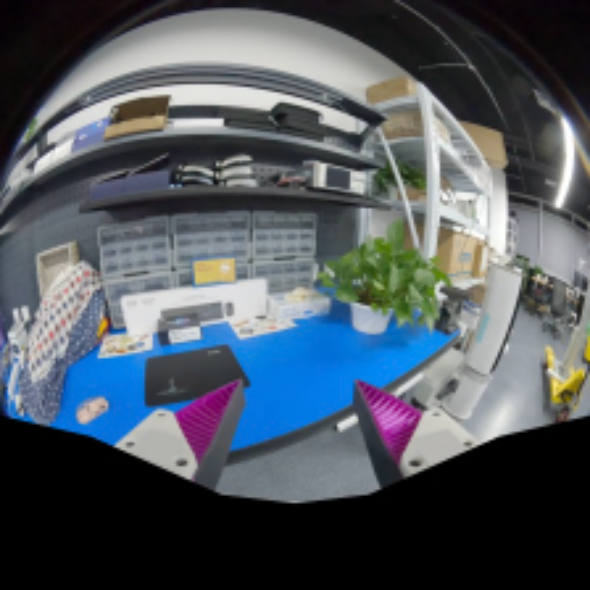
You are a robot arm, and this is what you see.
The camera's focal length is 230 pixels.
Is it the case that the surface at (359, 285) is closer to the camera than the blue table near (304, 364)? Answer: no
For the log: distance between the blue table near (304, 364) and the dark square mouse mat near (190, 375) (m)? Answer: 0.300 m
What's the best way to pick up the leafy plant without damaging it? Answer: Hold it by the white pot, not the leaves.
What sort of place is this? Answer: It looks like a workshop or lab with a workbench and storage shelves.
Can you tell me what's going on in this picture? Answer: A gripper with two purple-lined fingers faces a blue-topped workbench holding a potted plant, a black mat, boxes and clear storage drawers, with shelves above.
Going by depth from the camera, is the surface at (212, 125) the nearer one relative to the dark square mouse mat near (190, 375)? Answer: no
